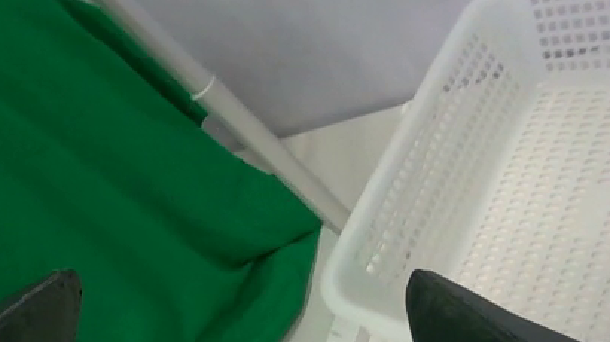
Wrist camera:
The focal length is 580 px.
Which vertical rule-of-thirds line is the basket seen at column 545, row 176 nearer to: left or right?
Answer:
Right.
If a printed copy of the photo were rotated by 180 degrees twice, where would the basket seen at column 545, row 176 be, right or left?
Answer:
Right.
